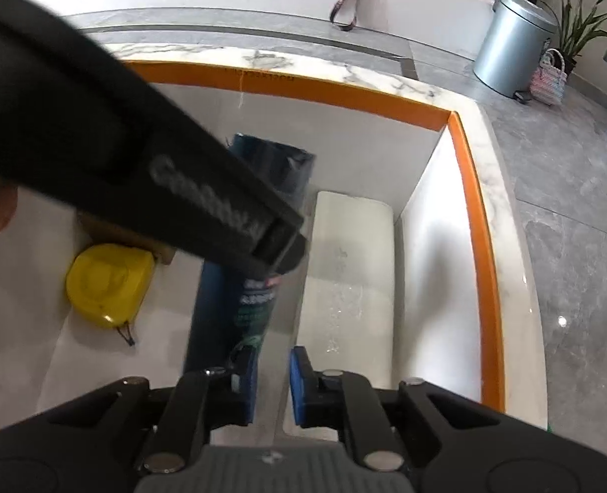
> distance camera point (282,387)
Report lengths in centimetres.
~20.7 centimetres
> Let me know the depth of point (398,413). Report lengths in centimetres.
~8.2 centimetres
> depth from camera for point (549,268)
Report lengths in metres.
~0.806 metres
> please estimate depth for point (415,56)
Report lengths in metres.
~1.283 metres
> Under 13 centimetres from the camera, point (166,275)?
no
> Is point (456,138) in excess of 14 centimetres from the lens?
yes
